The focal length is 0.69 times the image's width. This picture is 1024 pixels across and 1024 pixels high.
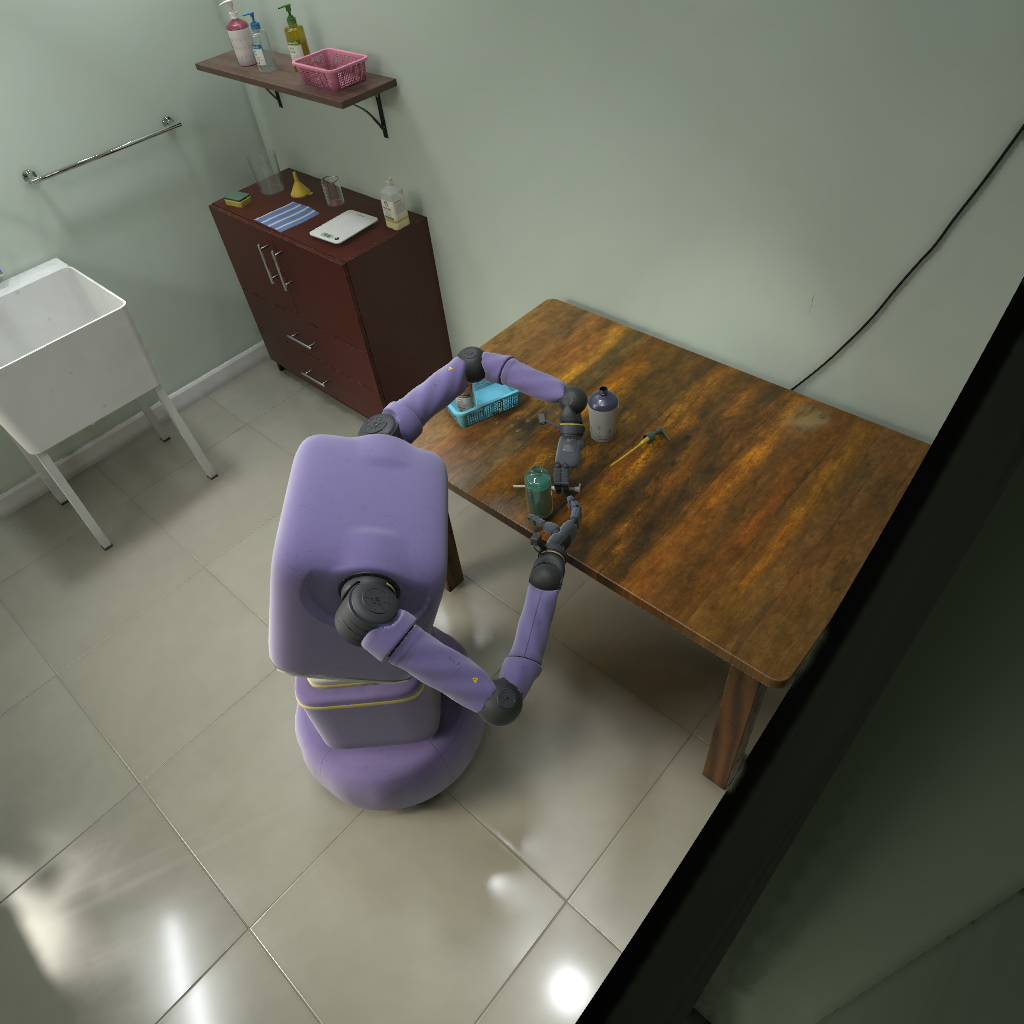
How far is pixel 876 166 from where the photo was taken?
5.161 feet

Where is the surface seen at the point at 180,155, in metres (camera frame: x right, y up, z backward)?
(-1.371, 1.475, -2.965)

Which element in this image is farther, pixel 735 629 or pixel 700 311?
pixel 700 311

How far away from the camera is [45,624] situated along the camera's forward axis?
2.672 meters

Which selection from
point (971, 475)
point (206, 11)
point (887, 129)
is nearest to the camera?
point (971, 475)

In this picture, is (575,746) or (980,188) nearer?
(980,188)

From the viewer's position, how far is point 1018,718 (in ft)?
1.602

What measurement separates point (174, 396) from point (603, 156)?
7.772 ft

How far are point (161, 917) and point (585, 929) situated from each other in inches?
45.26

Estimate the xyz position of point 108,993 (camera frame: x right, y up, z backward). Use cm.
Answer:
(-103.7, -123.7, -184.2)

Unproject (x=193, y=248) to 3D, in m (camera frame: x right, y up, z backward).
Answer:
(-1.413, 1.169, -3.179)

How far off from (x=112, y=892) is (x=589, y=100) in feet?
8.408

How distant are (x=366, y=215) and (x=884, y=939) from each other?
2708mm

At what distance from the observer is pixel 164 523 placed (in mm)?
2972

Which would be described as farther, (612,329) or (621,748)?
(612,329)

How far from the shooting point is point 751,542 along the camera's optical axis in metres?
1.675

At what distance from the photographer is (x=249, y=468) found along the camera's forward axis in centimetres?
315.5

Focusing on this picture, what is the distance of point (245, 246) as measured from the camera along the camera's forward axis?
298.5 cm

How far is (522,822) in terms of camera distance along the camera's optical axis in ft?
6.676

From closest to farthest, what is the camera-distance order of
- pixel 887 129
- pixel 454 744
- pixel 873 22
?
pixel 873 22 → pixel 887 129 → pixel 454 744

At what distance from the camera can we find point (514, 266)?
8.426 feet

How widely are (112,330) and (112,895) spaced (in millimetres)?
1795

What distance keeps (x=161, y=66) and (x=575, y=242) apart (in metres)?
1.837
